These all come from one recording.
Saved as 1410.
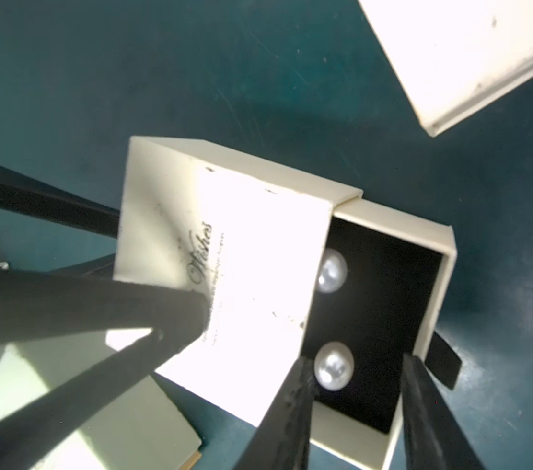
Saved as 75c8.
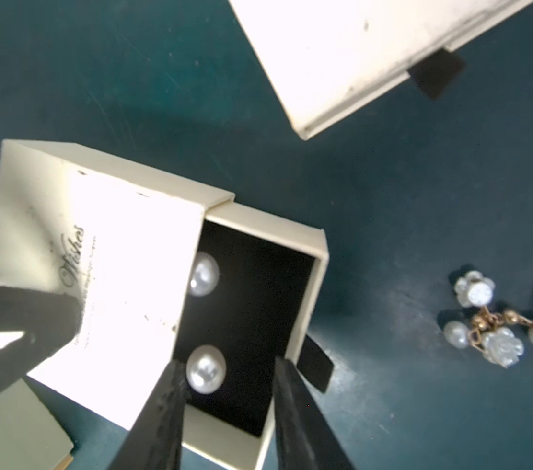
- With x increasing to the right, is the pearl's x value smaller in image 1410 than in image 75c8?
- No.
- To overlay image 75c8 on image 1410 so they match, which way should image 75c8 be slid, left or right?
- Right.
